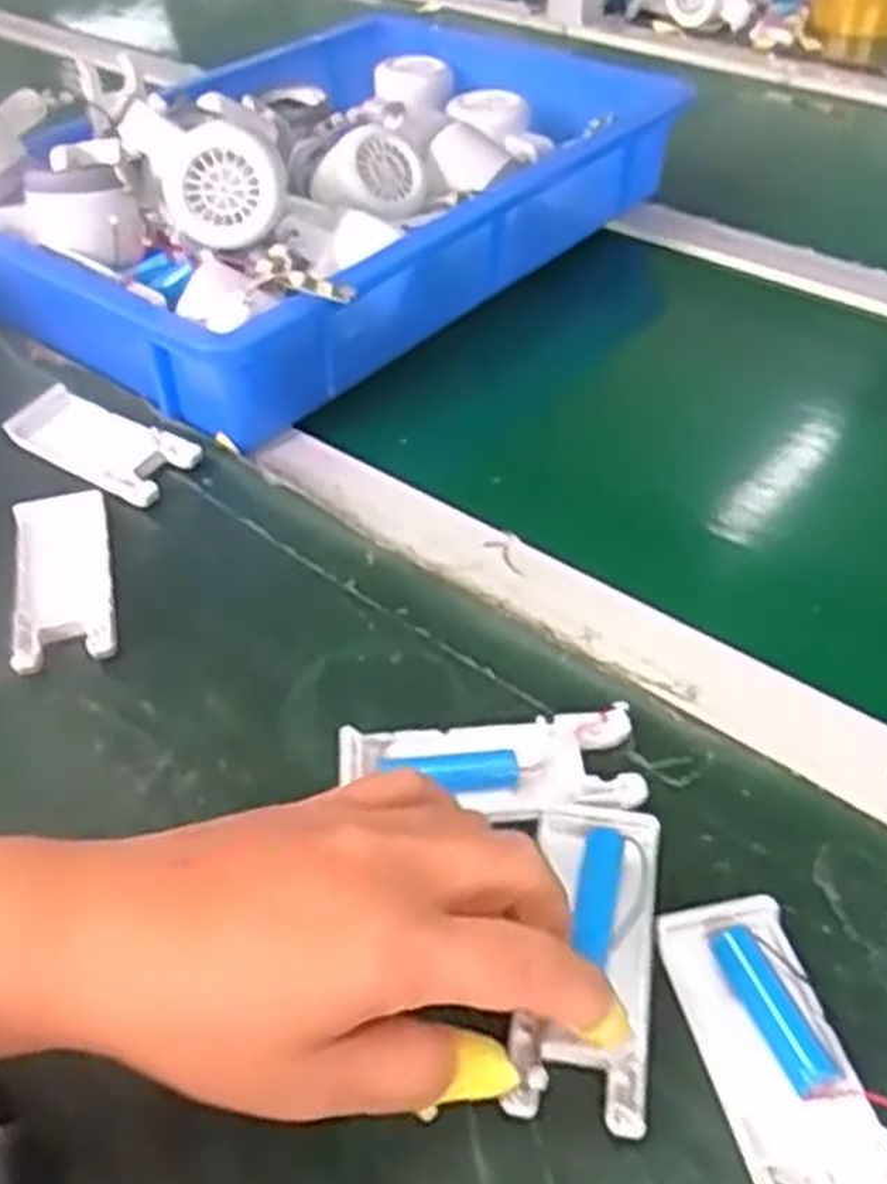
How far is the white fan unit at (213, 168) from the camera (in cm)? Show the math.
Edge pixels: (125, 149), (277, 150)
True size ≈ 7.6 cm
Size in the image = √((277 - 125)² + (150 - 149)²) = 152 px
Focal length ≈ 1120 px
Depth = focal length × true size / size in the image = 1120 × 7.6 / 152 = 56.0 cm
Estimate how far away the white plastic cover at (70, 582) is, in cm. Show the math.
Edge pixels: (24, 501), (35, 673)
True size ≈ 7.5 cm
Size in the image = √((35 - 24)² + (673 - 501)²) = 172 px
Depth = focal length × true size / size in the image = 1120 × 7.5 / 172 = 48.8 cm
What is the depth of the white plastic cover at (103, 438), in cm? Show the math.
Edge pixels: (36, 398), (190, 470)
True size ≈ 8.4 cm
Size in the image = √((190 - 36)² + (470 - 398)²) = 170 px
Depth = focal length × true size / size in the image = 1120 × 8.4 / 170 = 55.3 cm
